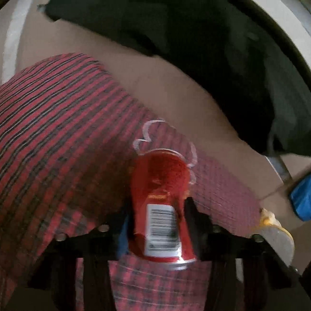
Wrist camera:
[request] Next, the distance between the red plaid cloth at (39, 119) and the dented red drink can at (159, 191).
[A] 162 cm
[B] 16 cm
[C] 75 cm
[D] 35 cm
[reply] [B] 16 cm
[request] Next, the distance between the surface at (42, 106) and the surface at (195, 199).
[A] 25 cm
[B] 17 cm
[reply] [A] 25 cm
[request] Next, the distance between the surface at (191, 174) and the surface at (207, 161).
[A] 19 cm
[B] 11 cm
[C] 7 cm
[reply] [C] 7 cm
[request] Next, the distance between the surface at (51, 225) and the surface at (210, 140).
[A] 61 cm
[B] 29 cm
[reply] [B] 29 cm
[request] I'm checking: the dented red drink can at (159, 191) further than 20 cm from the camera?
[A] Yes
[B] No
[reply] [B] No
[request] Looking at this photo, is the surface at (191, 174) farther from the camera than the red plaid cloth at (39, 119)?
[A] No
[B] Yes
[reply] [B] Yes
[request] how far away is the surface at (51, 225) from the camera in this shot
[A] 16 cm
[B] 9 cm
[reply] [B] 9 cm
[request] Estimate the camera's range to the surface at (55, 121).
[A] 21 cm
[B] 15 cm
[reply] [B] 15 cm
